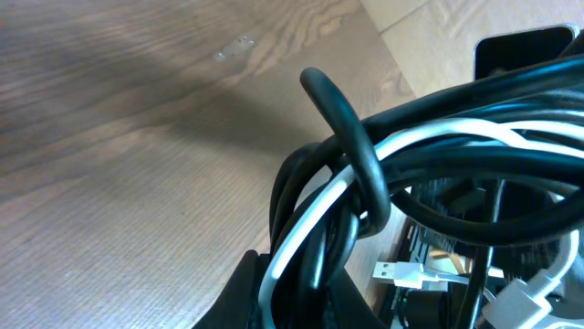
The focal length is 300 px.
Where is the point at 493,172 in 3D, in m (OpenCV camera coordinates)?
(0.047, 0.002, 0.069)

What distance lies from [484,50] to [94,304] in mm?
315

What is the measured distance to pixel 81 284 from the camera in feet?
0.73

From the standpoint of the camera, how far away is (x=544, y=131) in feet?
0.26

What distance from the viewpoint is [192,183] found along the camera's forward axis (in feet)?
1.00

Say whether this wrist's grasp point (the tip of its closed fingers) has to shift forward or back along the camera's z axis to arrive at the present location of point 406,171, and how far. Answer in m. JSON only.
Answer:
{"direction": "back", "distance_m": 0.019}

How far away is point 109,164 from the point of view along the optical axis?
0.26 m

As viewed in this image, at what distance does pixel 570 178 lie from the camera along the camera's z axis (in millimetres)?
63

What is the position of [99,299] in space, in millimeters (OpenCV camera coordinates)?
(-151, 104, 226)

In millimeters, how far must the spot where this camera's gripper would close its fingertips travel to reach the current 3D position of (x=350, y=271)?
362

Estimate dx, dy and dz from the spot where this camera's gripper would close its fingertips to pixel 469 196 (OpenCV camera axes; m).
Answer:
(0.092, -0.017, 0.057)

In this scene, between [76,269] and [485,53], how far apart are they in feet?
1.03

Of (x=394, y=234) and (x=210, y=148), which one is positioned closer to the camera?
(x=210, y=148)

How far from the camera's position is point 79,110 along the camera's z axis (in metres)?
0.25

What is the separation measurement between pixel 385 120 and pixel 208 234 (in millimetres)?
261

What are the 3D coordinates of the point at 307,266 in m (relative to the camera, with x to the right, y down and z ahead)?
(0.003, 0.026, 0.075)

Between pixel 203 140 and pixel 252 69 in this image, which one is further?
pixel 252 69

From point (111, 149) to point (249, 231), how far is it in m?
0.16

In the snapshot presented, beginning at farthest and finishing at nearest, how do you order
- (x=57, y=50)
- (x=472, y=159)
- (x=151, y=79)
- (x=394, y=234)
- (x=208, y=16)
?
(x=394, y=234)
(x=208, y=16)
(x=151, y=79)
(x=57, y=50)
(x=472, y=159)

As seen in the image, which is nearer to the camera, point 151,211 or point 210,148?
point 151,211

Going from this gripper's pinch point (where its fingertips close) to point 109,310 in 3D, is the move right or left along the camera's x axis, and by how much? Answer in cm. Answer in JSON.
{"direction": "left", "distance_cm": 14.3}

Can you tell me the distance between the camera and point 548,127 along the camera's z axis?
7.7 cm

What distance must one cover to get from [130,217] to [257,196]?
5.56 inches

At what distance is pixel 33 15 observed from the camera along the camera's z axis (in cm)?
25.1

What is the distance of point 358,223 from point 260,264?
0.03 m

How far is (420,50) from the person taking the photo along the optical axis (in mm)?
750

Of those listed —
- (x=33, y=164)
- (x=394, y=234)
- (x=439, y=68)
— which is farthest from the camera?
(x=439, y=68)
